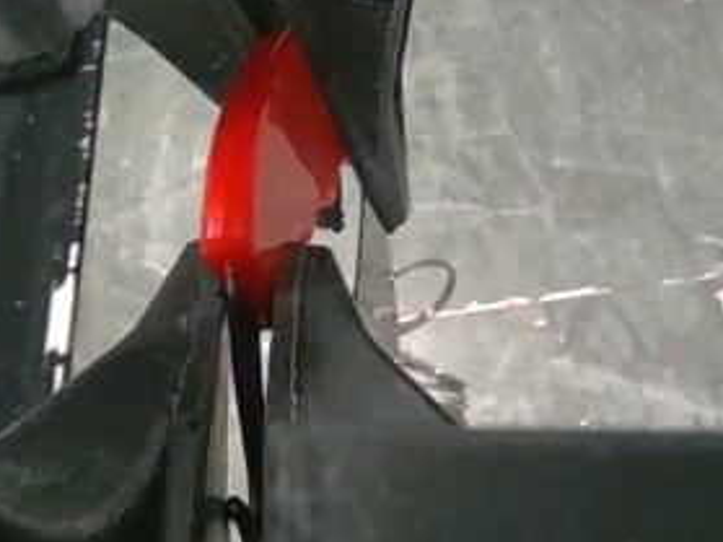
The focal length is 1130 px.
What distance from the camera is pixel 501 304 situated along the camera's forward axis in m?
0.396

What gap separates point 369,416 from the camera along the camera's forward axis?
0.089m

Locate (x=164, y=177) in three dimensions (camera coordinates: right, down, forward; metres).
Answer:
(-0.084, -0.040, 0.475)

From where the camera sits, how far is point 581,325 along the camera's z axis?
15.07 inches

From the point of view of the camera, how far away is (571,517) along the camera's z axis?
0.111 feet

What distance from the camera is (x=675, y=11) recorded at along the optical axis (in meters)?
0.406

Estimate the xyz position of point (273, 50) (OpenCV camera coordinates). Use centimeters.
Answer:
(-1.2, -3.0, 15.2)

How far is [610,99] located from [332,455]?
1.267 ft

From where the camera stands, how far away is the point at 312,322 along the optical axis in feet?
0.367

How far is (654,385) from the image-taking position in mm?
367

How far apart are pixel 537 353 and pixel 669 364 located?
0.141 ft

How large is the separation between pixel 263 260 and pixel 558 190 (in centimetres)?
28.6

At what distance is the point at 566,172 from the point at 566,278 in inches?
1.55

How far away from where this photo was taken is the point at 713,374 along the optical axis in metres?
0.362

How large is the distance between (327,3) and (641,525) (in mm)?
127

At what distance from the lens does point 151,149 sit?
0.483 m

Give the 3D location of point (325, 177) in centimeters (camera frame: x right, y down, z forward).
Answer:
(-0.6, -1.4, 16.8)

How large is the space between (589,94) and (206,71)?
26.7cm
